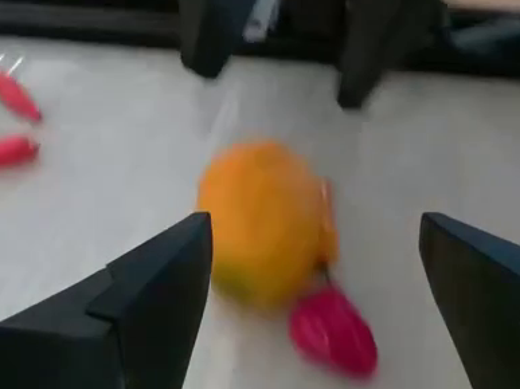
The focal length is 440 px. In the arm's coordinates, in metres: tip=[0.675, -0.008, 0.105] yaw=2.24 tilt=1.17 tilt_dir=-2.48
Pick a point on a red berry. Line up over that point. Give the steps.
Red berry: at (332, 329)
Spot straight below the gripper: (301, 373)
Gap right in the image ≈ 0.012 m
Gap up in the image ≈ 0.010 m
Image right, in the arm's axes = (cos(yaw), sin(yaw)) = (cos(2.24), sin(2.24)) = (-0.620, 0.784)
Image up, in the arm's axes = (-sin(yaw), cos(yaw)) = (-0.784, -0.620)
Move = gap right × image right + gap up × image up = 0.012 × (-0.620, 0.784) + 0.010 × (-0.784, -0.620) = (-0.015, 0.003) m
Target = tip + move = (0.675, -0.008) + (-0.015, 0.003) = (0.660, -0.005) m
Distance to move = √((-0.015)² + 0.003²) = 0.015 m
Lined up already (within 0.02 m)? 0.015 < 0.02, so yes
